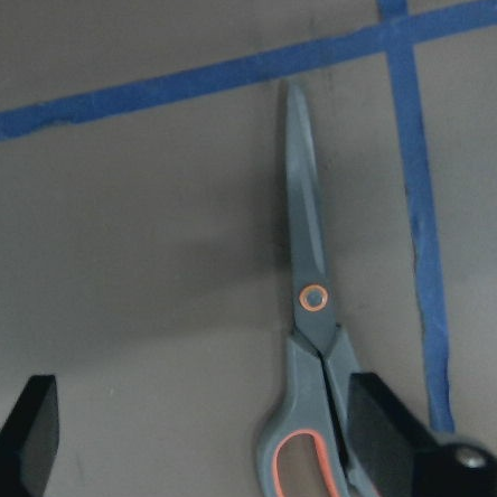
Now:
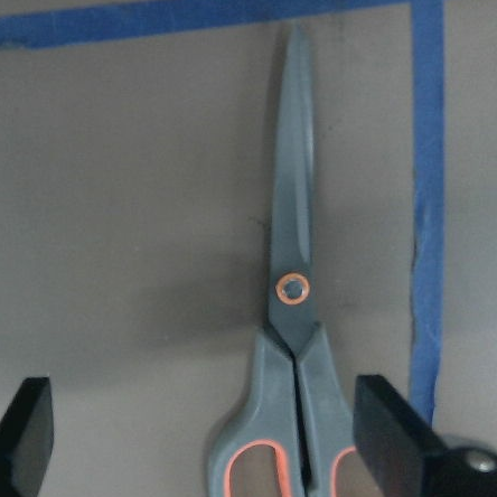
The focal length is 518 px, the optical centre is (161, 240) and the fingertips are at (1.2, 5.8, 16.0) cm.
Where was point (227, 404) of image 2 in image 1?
[269, 401]
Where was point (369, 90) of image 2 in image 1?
[360, 126]
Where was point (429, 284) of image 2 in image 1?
[431, 282]
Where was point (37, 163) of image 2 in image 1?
[87, 215]
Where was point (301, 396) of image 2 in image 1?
[331, 389]
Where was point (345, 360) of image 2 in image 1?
[365, 354]
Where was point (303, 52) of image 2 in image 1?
[301, 102]
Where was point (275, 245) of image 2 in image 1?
[295, 263]
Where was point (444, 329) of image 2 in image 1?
[449, 319]
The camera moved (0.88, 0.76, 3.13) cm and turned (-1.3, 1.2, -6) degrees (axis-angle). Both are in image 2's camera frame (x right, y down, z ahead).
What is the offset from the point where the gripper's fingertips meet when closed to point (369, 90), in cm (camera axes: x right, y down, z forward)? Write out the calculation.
Match in image 1: (360, 126)
Lens distortion: small
Corrected for the turn = (360, 126) rotated by (1.3, -1.2, 6) degrees = (360, 135)
Disparity in y = 135 − 90 = 45 px
Pixels from centre = 135 − 240 = -105 px
Depth = (focal length × move down − pixels from centre × move ahead) / disparity = (518 × 0.76 − (-105) × 3.13) / 45 = (393.68 − (-328.65)) / 45 = 722.33 / 45 = 16.1 cm
Right of the camera = (x − centre x) × depth / focal length = (369 − 161) × 16.1 / 518 = 6.5 cm
Down from the camera = (y − centre y) × depth / focal length = (90 − 240) × 16.1 / 518 = -4.7 cm
From the fingertips = (right, down, depth) − fingertips = (6.5, -4.7, 16.1) − (1.2, 5.8, 16.0) = (5.3, -10.5, 0.1) cm
Between the fingers? no
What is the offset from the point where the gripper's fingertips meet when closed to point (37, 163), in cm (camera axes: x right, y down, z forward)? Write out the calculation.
Match in image 1: (87, 215)
Lens distortion: small
Corrected for the turn = (87, 215) rotated by (1.3, -1.2, 6) degrees = (79, 195)
Disparity in x = 79 − 37 = 42 px
Pixels from centre = 79 − 161 = -82 px
Depth = (focal length × move right − pixels from centre × move ahead) / disparity = (518 × 0.88 − (-82) × 3.13) / 42 = (455.84 − (-256.66)) / 42 = 712.5 / 42 = 17.0 cm
Right of the camera = (x − centre x) × depth / focal length = (37 − 161) × 17.0 / 518 = -4.1 cm
Down from the camera = (y − centre y) × depth / focal length = (163 − 240) × 17.0 / 518 = -2.5 cm
From the fingertips = (right, down, depth) − fingertips = (-4.1, -2.5, 17.0) − (1.2, 5.8, 16.0) = (-5.3, -8.3, 1.0) cm
Between the fingers? no
